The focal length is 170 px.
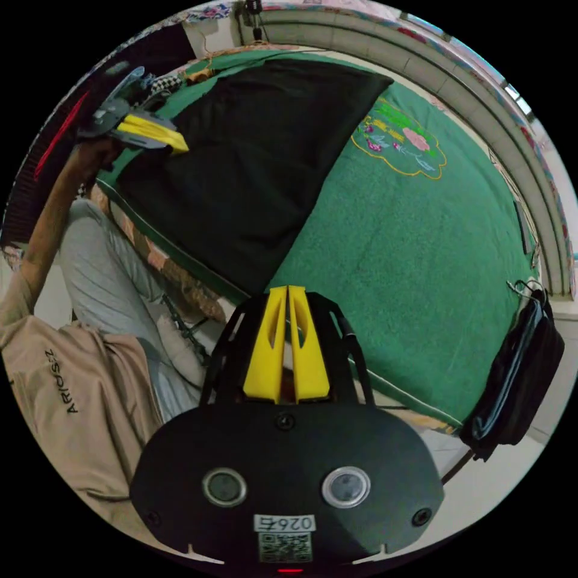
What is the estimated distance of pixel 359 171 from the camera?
0.19 meters

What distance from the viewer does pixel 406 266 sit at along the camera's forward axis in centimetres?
17.0

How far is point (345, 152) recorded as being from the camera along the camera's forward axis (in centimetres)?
16.9
